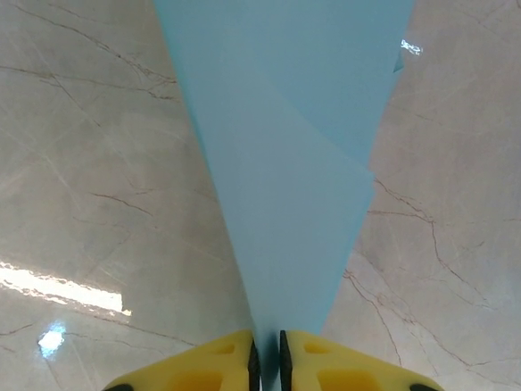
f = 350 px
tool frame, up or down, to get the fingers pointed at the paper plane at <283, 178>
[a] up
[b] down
[a]
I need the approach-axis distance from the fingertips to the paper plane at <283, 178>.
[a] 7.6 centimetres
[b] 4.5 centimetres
[b]
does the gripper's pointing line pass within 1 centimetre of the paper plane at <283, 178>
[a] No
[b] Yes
[a]
